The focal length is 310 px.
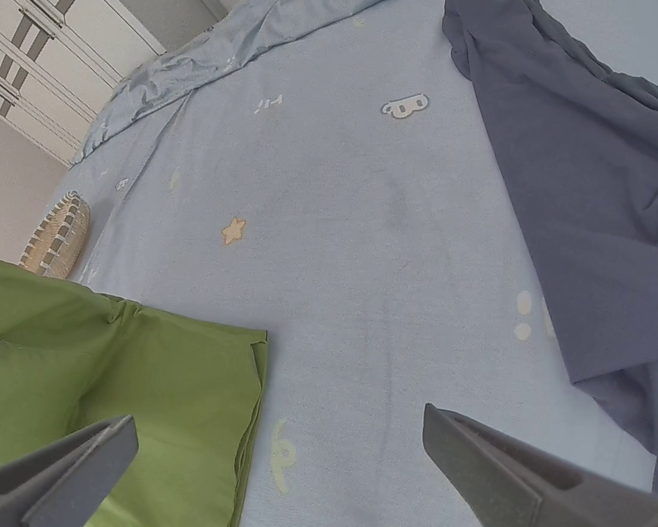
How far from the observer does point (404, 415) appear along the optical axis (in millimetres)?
189

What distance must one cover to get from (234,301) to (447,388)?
202mm

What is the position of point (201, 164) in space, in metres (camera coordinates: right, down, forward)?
(-0.200, -0.159, 0.452)

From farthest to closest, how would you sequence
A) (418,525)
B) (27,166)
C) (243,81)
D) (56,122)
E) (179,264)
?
1. (27,166)
2. (56,122)
3. (243,81)
4. (179,264)
5. (418,525)

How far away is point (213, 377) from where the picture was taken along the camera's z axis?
251 mm

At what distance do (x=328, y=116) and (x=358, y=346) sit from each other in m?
0.28

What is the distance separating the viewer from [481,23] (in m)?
0.29

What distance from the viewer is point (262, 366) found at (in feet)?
0.78

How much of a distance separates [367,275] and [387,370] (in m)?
0.08

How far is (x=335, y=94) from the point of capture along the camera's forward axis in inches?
15.20

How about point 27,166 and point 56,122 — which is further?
point 27,166

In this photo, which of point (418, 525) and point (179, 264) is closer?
point (418, 525)

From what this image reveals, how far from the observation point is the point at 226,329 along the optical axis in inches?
10.76

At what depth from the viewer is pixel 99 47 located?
1014mm

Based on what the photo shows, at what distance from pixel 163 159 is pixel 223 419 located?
0.52 m

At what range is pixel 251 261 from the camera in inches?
12.01

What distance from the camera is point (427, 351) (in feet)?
0.67

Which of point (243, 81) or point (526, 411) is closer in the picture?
point (526, 411)

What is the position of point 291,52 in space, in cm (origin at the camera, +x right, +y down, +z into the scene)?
(-5.8, -39.9, 51.8)

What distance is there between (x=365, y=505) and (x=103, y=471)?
16.9cm

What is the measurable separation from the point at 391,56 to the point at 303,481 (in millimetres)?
484

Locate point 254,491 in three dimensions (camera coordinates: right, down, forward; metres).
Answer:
(-0.050, 0.171, 0.195)

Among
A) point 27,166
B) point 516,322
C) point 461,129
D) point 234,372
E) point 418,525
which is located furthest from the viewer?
point 27,166
